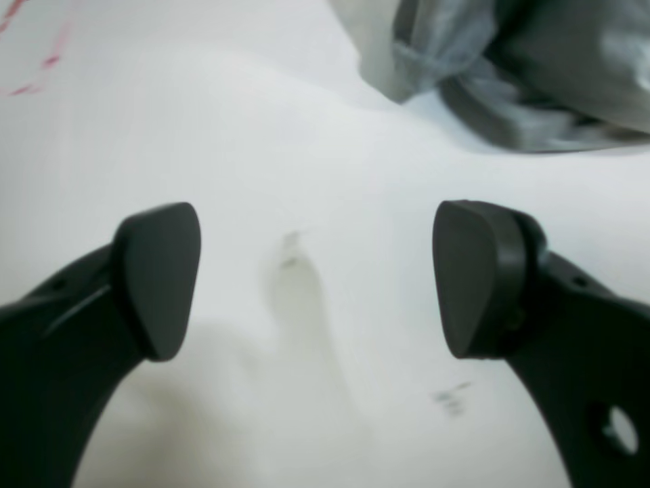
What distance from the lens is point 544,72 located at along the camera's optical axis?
0.270m

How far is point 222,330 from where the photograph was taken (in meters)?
0.211

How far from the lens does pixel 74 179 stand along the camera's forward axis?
0.868ft

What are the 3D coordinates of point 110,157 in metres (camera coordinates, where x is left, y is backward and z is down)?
(0.158, -0.272, -0.064)

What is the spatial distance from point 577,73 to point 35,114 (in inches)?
16.25

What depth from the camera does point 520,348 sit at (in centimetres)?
7.8

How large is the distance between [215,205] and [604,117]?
0.282 m

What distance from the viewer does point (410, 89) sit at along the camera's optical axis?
0.280 metres

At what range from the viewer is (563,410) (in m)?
0.068

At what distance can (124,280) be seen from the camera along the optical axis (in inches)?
2.80

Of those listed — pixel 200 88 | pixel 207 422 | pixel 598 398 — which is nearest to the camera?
pixel 598 398

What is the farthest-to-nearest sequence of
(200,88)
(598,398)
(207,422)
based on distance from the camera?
1. (200,88)
2. (207,422)
3. (598,398)

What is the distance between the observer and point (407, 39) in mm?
279

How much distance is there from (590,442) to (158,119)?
31.3cm

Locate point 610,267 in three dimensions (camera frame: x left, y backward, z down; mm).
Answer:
(-168, -214, 14)

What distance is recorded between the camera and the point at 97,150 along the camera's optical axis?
10.86 inches

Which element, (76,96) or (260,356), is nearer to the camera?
(260,356)

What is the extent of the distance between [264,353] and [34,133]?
0.257m

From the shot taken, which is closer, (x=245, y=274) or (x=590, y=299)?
(x=590, y=299)

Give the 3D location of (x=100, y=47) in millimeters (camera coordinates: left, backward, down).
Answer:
(202, -331, -177)

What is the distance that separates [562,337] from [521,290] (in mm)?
11

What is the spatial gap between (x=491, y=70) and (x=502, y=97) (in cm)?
3.1

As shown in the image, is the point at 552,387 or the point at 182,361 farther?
the point at 182,361
